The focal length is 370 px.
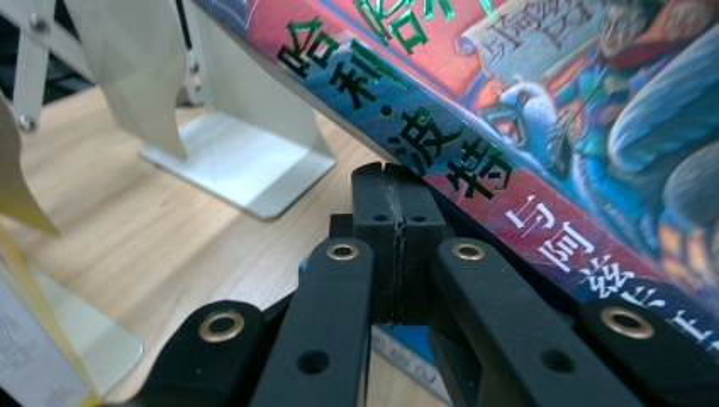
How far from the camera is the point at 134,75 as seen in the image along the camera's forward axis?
222mm

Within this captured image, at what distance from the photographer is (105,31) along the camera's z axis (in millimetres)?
211

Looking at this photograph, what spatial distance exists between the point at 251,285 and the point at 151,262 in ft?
0.202

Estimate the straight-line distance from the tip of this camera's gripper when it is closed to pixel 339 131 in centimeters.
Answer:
23.4

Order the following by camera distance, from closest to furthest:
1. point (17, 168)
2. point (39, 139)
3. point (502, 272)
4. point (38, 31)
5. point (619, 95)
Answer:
point (502, 272), point (619, 95), point (17, 168), point (38, 31), point (39, 139)

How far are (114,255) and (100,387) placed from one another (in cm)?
7.9

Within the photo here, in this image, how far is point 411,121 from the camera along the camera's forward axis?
0.098 metres

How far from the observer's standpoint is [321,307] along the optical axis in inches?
2.33

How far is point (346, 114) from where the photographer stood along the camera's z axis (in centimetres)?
10.2

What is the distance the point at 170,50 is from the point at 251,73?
98 millimetres

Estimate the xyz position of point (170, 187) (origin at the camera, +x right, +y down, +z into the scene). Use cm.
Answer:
(-13.4, -1.2, 26.0)

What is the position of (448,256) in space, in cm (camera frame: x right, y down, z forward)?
(1.8, 1.1, 7.3)

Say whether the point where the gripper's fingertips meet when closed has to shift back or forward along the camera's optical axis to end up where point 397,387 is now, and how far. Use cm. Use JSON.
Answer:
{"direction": "forward", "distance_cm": 6.3}

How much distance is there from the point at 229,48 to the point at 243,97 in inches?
1.58

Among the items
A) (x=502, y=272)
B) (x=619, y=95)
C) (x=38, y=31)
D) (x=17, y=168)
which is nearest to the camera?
(x=502, y=272)

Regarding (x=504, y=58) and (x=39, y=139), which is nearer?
(x=504, y=58)

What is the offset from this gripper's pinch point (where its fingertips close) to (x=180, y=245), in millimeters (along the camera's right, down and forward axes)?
(-119, 23, 113)

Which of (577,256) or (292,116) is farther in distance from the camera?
(292,116)

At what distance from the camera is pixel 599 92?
0.091m

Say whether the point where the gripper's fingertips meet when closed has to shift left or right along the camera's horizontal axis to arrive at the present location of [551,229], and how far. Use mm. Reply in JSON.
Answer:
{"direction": "right", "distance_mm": 38}

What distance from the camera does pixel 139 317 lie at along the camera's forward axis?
7.39 inches

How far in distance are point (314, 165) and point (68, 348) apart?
185 millimetres

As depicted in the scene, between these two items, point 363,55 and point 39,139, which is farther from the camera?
point 39,139

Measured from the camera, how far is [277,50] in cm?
10.1

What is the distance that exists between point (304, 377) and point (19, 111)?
0.271 meters

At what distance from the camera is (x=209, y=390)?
0.048 m

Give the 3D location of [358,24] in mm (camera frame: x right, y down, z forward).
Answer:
(0, -47, 95)
